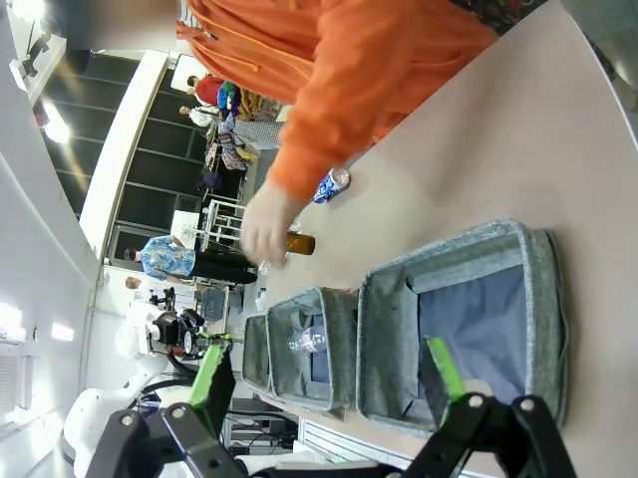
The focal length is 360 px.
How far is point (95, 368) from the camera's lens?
4.61 meters

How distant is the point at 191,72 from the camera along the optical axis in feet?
19.33

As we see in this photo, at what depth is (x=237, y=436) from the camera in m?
2.35

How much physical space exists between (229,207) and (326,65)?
569.0 centimetres

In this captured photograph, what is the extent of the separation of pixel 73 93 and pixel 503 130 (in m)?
7.14

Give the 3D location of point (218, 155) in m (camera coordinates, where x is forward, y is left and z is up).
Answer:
(6.179, 1.824, 1.606)

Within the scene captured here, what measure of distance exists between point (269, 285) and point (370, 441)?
0.78 m

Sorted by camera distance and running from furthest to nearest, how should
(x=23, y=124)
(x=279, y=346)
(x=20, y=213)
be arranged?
(x=20, y=213) > (x=23, y=124) > (x=279, y=346)

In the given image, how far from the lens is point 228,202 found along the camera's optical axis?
6.00 meters

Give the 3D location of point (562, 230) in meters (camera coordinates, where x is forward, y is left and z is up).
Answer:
(0.328, -0.264, 0.015)

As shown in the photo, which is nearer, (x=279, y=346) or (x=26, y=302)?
(x=279, y=346)

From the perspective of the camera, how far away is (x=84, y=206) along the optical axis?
5.17 m

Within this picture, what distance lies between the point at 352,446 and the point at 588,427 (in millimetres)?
713

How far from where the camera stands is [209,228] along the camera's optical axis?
5398 millimetres

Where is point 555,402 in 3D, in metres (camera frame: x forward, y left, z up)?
(0.264, -0.222, -0.149)

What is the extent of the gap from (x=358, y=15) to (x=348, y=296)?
0.45 m

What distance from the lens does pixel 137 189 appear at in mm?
5880

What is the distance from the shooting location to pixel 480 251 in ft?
1.32

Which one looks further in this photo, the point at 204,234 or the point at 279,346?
the point at 204,234

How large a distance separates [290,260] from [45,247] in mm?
3354

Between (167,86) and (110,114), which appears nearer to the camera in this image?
(110,114)

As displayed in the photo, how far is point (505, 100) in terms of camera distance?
1.381ft

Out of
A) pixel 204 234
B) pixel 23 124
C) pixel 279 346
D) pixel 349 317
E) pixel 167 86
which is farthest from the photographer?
pixel 167 86
